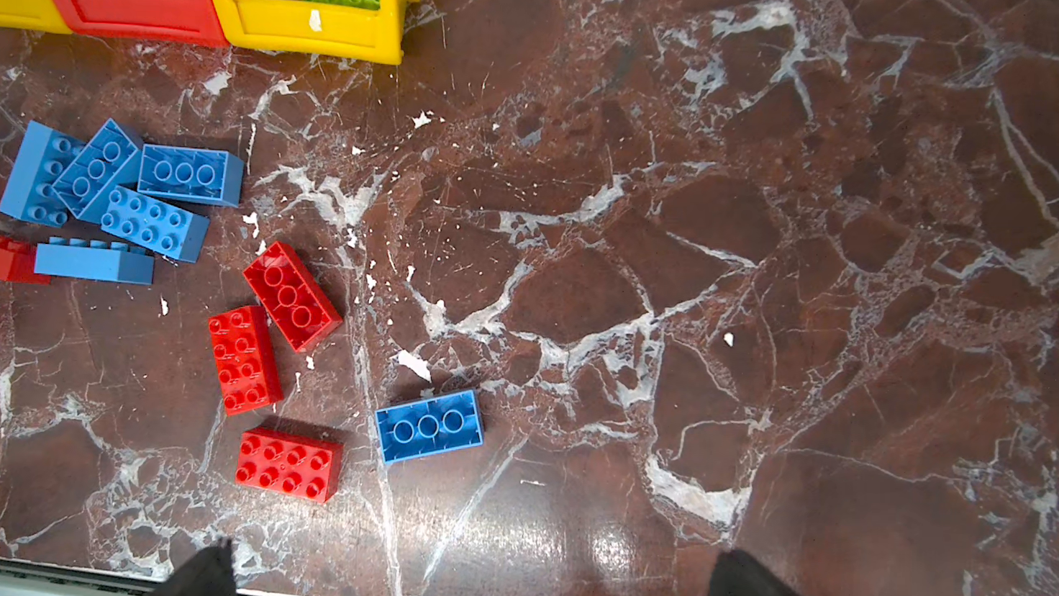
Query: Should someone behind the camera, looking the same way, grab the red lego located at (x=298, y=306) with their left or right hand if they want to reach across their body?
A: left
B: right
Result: B
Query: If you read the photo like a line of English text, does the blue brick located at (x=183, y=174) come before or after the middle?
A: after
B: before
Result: B
